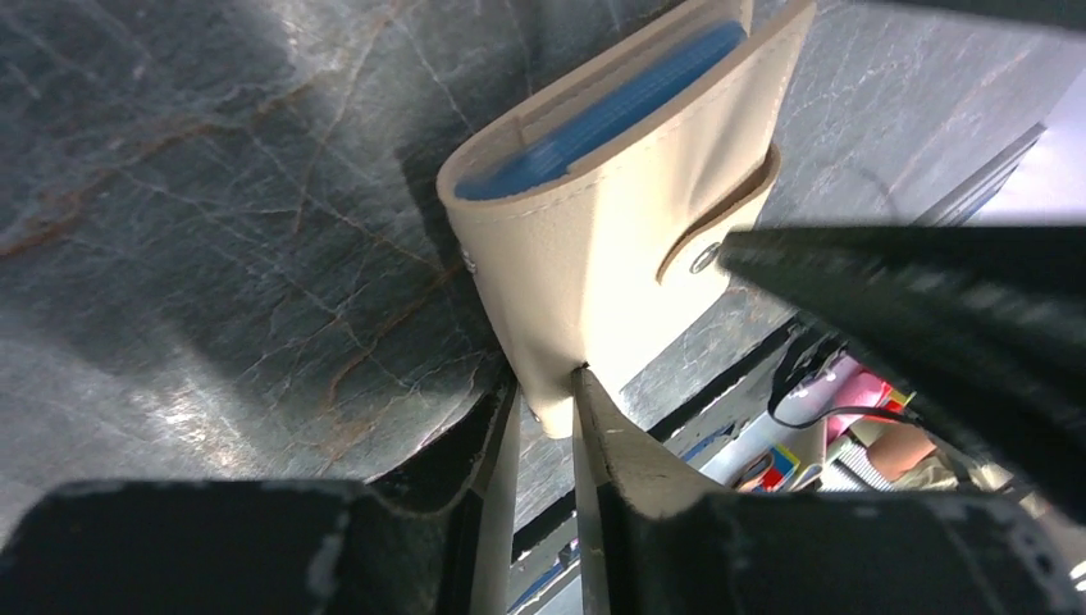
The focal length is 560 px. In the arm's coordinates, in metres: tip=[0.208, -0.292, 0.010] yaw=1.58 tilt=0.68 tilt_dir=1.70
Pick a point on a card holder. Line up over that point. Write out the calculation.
Card holder: pixel (589, 244)
Where the gripper would land: (544, 378)
Offset right in the picture: about -0.001 m
Offset up in the picture: about 0.057 m
Picture right, in the arm's axes = (cos(yaw), sin(yaw)) = (cos(1.58), sin(1.58)) = (-0.009, 1.000)
Picture up, in the arm's axes = (-sin(yaw), cos(yaw)) = (-1.000, -0.009)
Move = offset right * picture right + offset up * picture up = -0.001 * (-0.009, 1.000) + 0.057 * (-1.000, -0.009) = (-0.057, -0.002) m
Goal = tip + move = (0.208, -0.292) + (-0.057, -0.002) = (0.151, -0.294) m
Distance to move = sqrt((-0.057)^2 + (-0.002)^2) = 0.057 m
Lined up already (within 0.02 m)? 0.057 >= 0.02, so no
